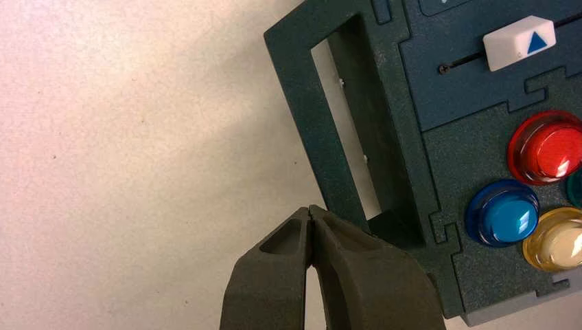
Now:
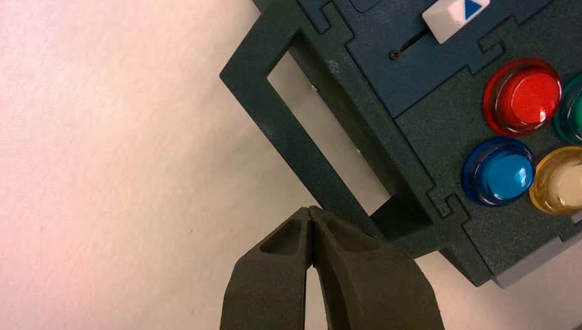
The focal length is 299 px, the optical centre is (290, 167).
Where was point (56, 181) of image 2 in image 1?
[180, 68]
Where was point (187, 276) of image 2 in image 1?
[279, 204]
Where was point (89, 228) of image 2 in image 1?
[197, 128]
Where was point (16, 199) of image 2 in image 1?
[131, 76]
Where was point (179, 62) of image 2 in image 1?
out of view
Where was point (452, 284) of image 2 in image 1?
hidden
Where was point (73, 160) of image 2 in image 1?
[206, 49]
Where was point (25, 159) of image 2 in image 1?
[155, 35]
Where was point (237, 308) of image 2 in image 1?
on the gripper
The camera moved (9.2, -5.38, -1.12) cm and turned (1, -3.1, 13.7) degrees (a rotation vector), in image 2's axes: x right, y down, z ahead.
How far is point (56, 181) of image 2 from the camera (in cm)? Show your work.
In image 1: (180, 68)
Lens distortion: small
Corrected for the turn = (180, 68) rotated by (-1, 3.1, -13.7) degrees = (179, 102)
Shift in x = 179 − 56 = 123 px
Pixels from centre = 179 − 290 = -111 px
Depth = (focal length × move right − pixels from centre × move ahead) / shift = (299 × 9.2 − (-111) × (-1.12)) / 123 = (2750.8 − 124.32) / 123 = 2626.48 / 123 = 21.4 cm
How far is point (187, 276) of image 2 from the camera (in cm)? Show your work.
In image 1: (279, 204)
Lens distortion: small
Corrected for the turn = (279, 204) rotated by (-1, 3.1, -13.7) degrees = (305, 209)
Shift in x = 305 − 187 = 118 px
Pixels from centre = 305 − 290 = 15 px
Depth = (focal length × move right − pixels from centre × move ahead) / shift = (299 × 9.2 − 15 × (-1.12)) / 118 = (2750.8 − (-16.8)) / 118 = 2767.6 / 118 = 23.5 cm
